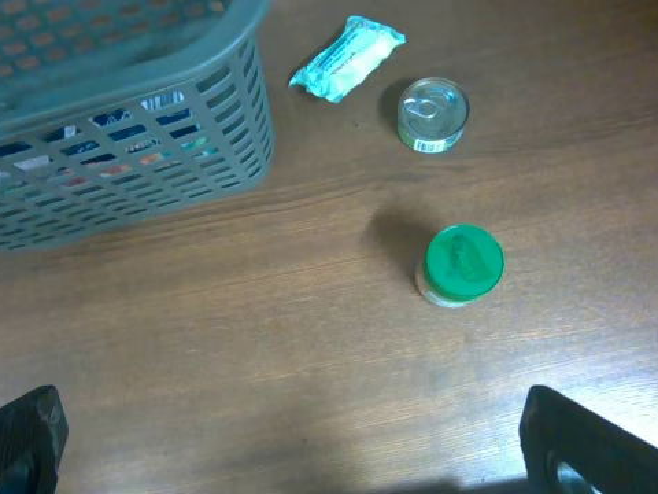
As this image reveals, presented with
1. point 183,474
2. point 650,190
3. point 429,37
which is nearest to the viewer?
point 183,474

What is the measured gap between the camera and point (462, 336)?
462 millimetres

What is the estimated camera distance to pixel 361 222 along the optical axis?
0.50m

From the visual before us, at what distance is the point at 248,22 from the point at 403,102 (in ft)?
0.94

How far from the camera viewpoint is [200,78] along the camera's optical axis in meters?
0.23

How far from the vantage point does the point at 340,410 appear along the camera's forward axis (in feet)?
1.48

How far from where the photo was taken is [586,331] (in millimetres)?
457

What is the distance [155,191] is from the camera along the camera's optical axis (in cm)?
41.4

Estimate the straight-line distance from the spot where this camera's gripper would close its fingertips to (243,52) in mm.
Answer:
233

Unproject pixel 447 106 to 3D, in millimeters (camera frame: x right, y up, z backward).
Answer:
(126, 151, -487)

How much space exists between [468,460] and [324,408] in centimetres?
14.5

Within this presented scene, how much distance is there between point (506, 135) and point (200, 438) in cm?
46.6

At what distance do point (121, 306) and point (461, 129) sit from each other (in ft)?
1.39

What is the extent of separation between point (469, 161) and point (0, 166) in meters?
0.44

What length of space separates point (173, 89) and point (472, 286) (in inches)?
11.17

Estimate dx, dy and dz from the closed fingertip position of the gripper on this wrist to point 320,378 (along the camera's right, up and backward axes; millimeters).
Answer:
(-2, -101, -366)

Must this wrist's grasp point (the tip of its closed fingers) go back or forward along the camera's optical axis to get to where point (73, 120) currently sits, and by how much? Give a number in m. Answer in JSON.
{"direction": "forward", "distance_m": 0.143}

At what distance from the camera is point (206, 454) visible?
44.8 centimetres

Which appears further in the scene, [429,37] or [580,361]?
[429,37]

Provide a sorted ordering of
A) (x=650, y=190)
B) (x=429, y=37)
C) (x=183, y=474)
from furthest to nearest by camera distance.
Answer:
(x=429, y=37) > (x=650, y=190) > (x=183, y=474)

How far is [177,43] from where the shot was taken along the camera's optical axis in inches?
20.73

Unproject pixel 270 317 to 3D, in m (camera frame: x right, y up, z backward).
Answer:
(-0.064, -0.076, -0.478)

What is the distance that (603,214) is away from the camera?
0.48 metres

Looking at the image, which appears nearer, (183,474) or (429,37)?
(183,474)

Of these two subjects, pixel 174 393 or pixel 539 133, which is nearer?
pixel 174 393

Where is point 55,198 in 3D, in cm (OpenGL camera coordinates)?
(-23.4, 4.2, -36.1)

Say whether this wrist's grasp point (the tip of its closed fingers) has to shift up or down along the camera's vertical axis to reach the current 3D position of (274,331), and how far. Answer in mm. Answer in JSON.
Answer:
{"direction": "down", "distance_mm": 56}
